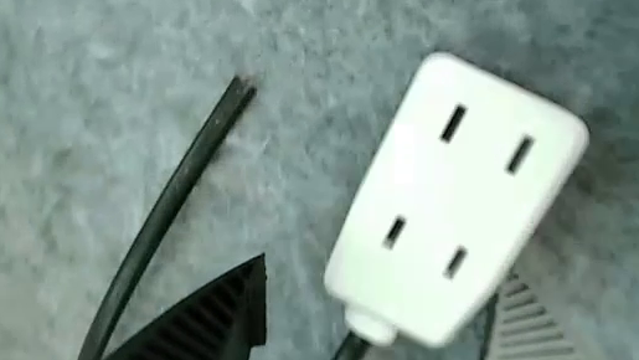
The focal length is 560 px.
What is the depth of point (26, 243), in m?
0.14
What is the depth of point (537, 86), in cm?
10.6
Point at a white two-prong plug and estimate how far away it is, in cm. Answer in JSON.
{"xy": [475, 158], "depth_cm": 9.7}
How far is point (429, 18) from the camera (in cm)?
10.6
